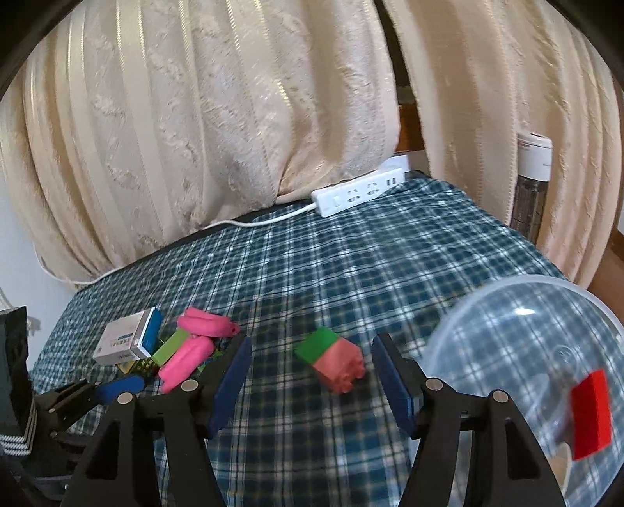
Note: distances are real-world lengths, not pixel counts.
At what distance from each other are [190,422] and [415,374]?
3.14 inches

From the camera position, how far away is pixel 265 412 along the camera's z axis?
16.9cm

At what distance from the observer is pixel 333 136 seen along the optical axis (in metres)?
0.378

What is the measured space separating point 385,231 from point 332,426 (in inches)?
10.32

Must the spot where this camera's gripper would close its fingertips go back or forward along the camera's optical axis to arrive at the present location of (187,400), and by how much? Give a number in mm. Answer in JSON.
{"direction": "back", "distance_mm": 65}

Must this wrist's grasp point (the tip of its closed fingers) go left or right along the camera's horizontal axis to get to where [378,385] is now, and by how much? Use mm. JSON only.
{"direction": "right", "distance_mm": 48}

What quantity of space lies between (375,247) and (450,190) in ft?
0.751

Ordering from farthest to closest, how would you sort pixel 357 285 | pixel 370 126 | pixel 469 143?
pixel 469 143, pixel 370 126, pixel 357 285

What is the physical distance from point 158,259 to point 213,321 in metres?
0.405

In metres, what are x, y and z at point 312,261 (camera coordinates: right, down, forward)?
(-0.001, -0.017, 0.314)

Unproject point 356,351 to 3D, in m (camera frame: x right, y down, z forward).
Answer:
(0.030, 0.054, 0.162)

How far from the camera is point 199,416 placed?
0.202 feet

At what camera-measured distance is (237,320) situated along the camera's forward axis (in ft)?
0.863

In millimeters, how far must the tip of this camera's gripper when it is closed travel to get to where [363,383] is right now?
72

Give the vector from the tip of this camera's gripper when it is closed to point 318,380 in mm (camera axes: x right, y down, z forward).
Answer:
(2, 50, 53)

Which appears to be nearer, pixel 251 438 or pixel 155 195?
pixel 251 438

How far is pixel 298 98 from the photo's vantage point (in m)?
0.371

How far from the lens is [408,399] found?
68 millimetres

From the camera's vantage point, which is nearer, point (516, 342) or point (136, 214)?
point (516, 342)

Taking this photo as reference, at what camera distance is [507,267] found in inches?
8.12

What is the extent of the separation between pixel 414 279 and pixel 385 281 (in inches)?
1.25

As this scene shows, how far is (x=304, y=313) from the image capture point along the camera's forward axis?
24.5 cm

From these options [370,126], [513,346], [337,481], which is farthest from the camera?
[370,126]

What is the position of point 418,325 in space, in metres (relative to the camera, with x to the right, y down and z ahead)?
(0.092, 0.044, 0.195)

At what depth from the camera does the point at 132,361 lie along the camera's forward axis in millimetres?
201

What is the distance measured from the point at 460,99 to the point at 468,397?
527 millimetres

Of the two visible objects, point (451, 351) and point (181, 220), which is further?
point (181, 220)
